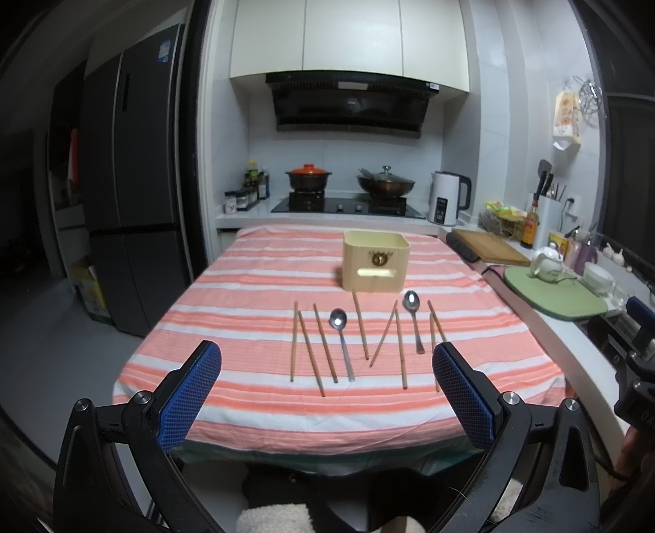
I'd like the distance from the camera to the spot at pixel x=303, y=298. It's about 60.1 centimetres away.
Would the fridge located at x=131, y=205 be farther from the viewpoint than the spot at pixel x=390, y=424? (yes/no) Yes
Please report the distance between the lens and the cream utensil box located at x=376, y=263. It's about 59.7 centimetres away.
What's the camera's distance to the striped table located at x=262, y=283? Looks like 66.0 centimetres.
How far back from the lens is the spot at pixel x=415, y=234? I'd say 107.5 centimetres.
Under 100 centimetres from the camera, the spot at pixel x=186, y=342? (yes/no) Yes
